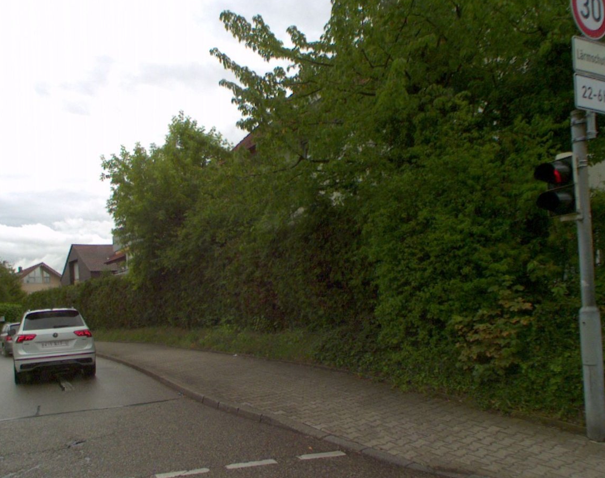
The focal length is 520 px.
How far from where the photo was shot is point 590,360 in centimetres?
545

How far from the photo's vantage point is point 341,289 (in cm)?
974

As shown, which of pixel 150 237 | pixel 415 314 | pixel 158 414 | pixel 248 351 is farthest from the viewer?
pixel 150 237

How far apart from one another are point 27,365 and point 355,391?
6782mm

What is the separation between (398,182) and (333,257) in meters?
1.76

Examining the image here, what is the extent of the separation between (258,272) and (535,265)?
7.52 metres

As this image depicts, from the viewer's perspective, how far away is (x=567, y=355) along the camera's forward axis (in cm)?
618

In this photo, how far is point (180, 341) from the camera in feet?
55.2

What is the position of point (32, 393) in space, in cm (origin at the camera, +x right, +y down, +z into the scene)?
(-514, 286, 880)

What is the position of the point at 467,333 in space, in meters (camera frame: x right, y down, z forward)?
(2.26, 1.35, 7.73)

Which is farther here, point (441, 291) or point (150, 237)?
point (150, 237)

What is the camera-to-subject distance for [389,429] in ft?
19.2

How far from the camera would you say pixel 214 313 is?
1635 centimetres

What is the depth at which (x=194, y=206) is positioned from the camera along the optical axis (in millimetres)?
17678

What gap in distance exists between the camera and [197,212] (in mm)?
18858

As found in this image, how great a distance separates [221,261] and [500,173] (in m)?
9.67

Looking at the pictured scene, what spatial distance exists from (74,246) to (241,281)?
5188cm

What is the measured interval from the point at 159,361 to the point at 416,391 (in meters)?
7.35

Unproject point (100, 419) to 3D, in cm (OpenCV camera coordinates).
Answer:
(-271, 238, 633)

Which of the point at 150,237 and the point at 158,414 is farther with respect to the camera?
the point at 150,237

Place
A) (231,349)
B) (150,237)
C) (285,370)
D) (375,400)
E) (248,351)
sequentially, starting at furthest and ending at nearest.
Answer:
(150,237)
(231,349)
(248,351)
(285,370)
(375,400)

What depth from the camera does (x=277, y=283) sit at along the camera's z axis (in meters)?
12.1

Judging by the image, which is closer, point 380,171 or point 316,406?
point 316,406
